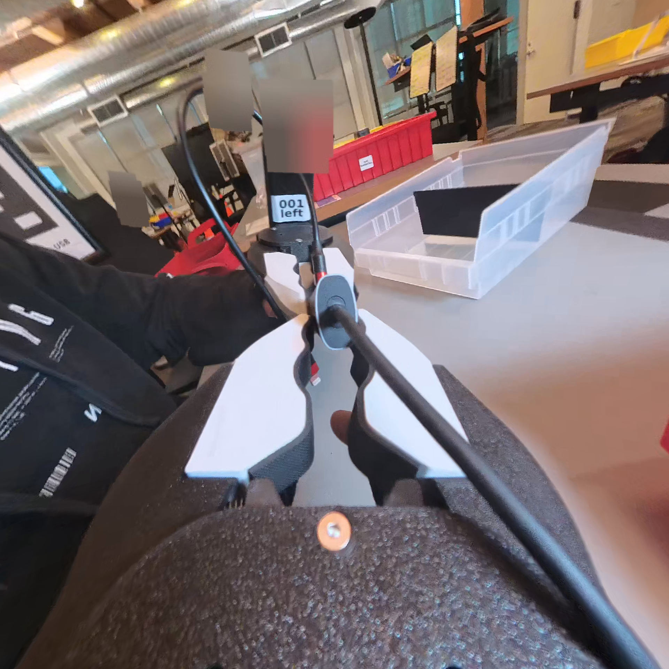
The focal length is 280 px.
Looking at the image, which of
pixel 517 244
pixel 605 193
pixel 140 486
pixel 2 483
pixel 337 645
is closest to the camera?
pixel 337 645

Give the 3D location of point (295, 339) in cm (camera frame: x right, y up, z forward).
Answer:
(-1.5, -0.2, 10.7)

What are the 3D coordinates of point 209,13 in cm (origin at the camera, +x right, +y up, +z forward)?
(-176.5, 454.3, 397.6)

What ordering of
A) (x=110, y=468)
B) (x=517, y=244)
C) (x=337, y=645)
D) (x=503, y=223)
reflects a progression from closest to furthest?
(x=337, y=645) → (x=110, y=468) → (x=503, y=223) → (x=517, y=244)

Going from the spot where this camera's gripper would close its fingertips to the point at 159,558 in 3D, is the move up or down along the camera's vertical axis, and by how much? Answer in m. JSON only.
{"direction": "down", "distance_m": 0.045}

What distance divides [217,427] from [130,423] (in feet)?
0.910

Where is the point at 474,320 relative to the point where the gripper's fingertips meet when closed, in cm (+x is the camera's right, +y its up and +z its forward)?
(14.9, 0.7, 15.4)

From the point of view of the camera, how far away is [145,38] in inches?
154.51

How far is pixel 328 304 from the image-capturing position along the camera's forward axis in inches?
4.61

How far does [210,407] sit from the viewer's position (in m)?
0.078

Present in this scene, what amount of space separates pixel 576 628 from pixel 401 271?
354 mm

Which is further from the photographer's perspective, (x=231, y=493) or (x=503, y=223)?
(x=503, y=223)

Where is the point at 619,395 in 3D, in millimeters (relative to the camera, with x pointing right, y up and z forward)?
(195, -42, 192)

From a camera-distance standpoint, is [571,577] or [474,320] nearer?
[571,577]

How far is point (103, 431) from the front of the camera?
25.9cm

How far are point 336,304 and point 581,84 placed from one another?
2.223 m

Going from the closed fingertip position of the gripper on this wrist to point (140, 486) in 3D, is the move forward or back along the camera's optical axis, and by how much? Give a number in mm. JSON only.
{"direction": "back", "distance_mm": 84}

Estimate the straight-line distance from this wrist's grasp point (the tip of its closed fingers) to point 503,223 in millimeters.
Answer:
243

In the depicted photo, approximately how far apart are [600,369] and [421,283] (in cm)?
20.7

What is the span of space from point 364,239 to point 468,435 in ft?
1.333

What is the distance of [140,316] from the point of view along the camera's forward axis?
374 mm

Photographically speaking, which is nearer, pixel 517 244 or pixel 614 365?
pixel 614 365

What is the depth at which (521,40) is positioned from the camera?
4.125m

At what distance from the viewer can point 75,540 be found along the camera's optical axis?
20.0 cm

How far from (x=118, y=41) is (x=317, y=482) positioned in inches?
245.32

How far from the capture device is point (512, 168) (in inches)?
17.97

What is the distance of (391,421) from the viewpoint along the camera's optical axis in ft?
0.245
